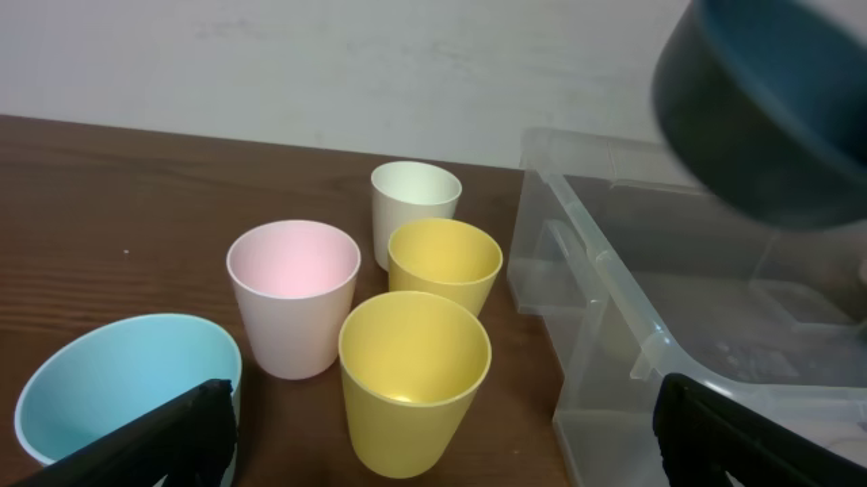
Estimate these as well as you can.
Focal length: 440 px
Question: Suppose the pink cup located at (293, 261) and a cup placed at the exact middle of the image trade positions. Which way does the pink cup located at (293, 261) travel, left or right?
Answer: Right

Question: Which piece, left or right, would the pink cup located at (293, 261) land in if the picture were sliced top to bottom at a point between the pink cup located at (293, 261) and the blue cup located at (145, 357)?
Answer: Right

Question: Were the blue cup located at (145, 357) moved across to the gripper's other side, would it appear right of the gripper in the image?
Answer: Yes

Question: If the photo were flipped horizontally, which side would the container located at (669, 288) be on, left or right?
Answer: Left

Question: Where would the container located at (669, 288) land, bottom or top, once the image is given a quarter-turn counterclockwise?
Answer: Top

